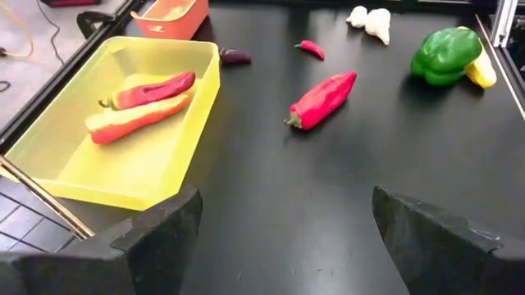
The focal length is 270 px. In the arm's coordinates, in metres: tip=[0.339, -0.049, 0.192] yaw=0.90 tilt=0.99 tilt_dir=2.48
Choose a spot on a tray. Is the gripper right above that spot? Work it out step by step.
Tray: at (49, 130)
Spot straight below the gripper: (279, 284)
Gap right in the image ≈ -0.284 m
Gap up in the image ≈ 0.167 m
Image right, in the arm's axes = (cos(yaw), sin(yaw)) = (cos(0.90), sin(0.90)) = (0.622, 0.783)
Image up, in the arm's axes = (-sin(yaw), cos(yaw)) = (-0.783, 0.622)
Move = gap right × image right + gap up × image up = -0.284 × (0.622, 0.783) + 0.167 × (-0.783, 0.622) = (-0.307, -0.118) m
New position = tip + move = (0.339, -0.049) + (-0.307, -0.118) = (0.032, -0.167) m
Distance to move = √((-0.307)² + (-0.118)²) = 0.329 m
Lined up (within 0.02 m)? 0.329 ≥ 0.02, so no
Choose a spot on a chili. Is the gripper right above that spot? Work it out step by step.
Chili: at (322, 99)
Spot straight below the gripper: (279, 284)
Gap right in the image ≈ 0.067 m
Gap up in the image ≈ 0.226 m
Image right, in the arm's axes = (cos(yaw), sin(yaw)) = (cos(0.90), sin(0.90)) = (0.622, 0.783)
Image up, in the arm's axes = (-sin(yaw), cos(yaw)) = (-0.783, 0.622)
Move = gap right × image right + gap up × image up = 0.067 × (0.622, 0.783) + 0.226 × (-0.783, 0.622) = (-0.135, 0.193) m
New position = tip + move = (0.339, -0.049) + (-0.135, 0.193) = (0.204, 0.144) m
Distance to move = √((-0.135)² + 0.193²) = 0.236 m
Lined up (within 0.02 m)? 0.236 ≥ 0.02, so no
